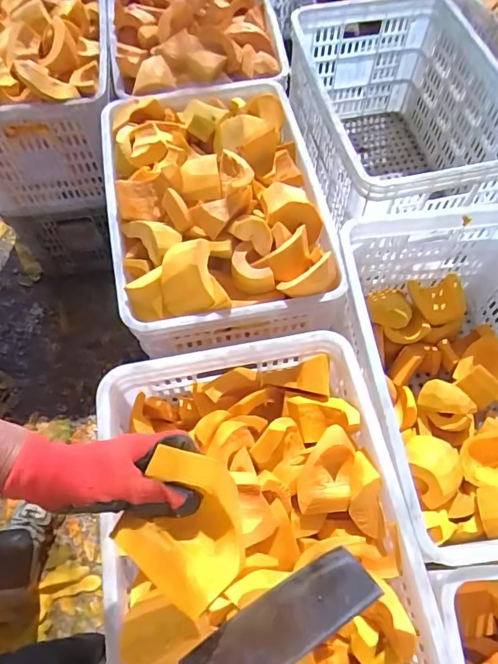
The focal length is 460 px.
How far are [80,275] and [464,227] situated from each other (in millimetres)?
1020

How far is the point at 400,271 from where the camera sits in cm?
85.2

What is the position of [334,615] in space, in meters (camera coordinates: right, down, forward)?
(0.066, 0.220, 0.347)

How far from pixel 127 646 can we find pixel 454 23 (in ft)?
3.82

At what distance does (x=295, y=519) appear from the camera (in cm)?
57.3

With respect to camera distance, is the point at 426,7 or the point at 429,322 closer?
the point at 429,322

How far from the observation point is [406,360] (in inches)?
33.24

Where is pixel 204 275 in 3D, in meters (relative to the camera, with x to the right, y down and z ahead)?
(-0.064, -0.081, 0.665)

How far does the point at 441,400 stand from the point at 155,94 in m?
0.77

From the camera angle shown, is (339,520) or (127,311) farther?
(127,311)

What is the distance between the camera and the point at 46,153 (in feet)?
3.34

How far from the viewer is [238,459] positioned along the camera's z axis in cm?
58.3

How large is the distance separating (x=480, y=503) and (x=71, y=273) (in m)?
1.16

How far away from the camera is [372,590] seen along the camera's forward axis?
349 millimetres

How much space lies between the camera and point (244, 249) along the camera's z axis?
0.71m

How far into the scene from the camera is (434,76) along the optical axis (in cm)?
104.1

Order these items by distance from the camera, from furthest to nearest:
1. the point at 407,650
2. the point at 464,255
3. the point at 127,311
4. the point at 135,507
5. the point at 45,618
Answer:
the point at 45,618
the point at 464,255
the point at 127,311
the point at 407,650
the point at 135,507

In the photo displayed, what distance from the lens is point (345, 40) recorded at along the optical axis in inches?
40.26

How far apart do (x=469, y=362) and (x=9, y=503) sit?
104.0 cm

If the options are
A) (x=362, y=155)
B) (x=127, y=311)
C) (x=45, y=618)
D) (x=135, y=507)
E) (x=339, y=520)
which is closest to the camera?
(x=135, y=507)

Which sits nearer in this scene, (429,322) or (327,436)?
(327,436)

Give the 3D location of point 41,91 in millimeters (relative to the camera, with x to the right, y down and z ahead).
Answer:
(-397, -460, 911)

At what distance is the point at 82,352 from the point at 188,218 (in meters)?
0.66
